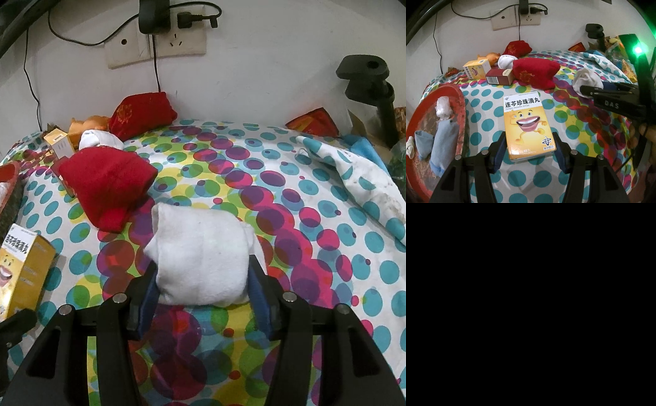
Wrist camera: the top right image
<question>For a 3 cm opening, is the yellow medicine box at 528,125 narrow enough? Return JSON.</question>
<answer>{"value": false}</answer>
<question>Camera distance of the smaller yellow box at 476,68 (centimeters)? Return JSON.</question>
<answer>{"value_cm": 20.8}</answer>
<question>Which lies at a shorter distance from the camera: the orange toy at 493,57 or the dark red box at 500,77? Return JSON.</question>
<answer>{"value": "dark red box"}</answer>
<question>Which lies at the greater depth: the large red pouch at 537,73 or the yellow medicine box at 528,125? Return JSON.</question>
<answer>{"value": "large red pouch"}</answer>
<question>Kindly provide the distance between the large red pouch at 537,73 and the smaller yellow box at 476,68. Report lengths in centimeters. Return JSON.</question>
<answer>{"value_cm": 16.2}</answer>
